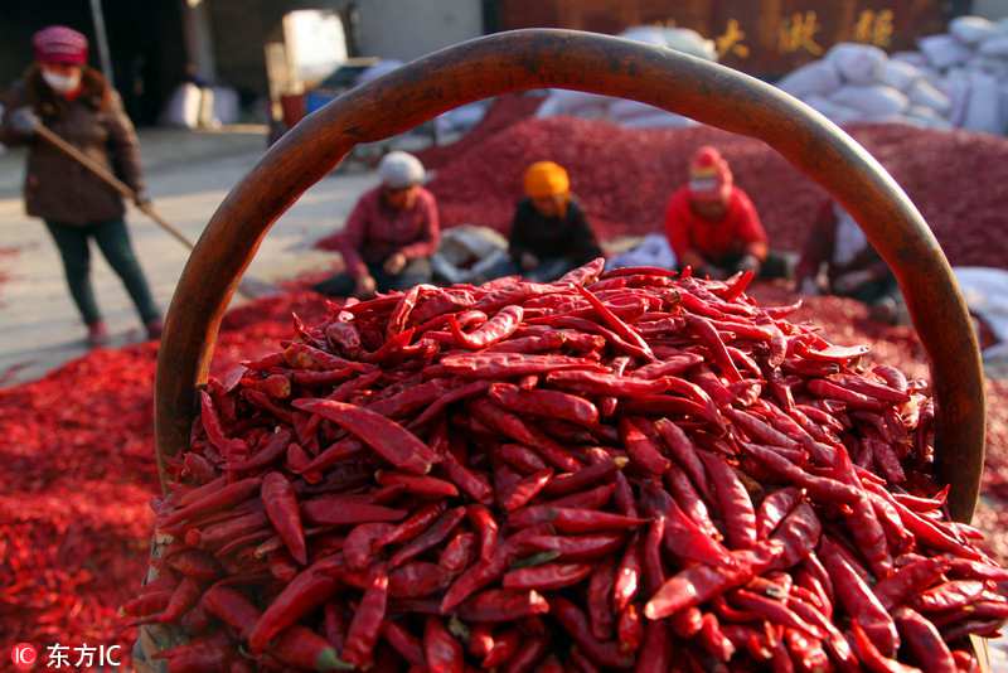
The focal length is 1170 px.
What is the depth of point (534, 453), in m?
0.545
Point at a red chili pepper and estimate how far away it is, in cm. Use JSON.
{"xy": [512, 364], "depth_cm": 55.1}
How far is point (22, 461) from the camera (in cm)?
81.2
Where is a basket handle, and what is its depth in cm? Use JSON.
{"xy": [609, 80], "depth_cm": 55.9}
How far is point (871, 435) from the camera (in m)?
0.570
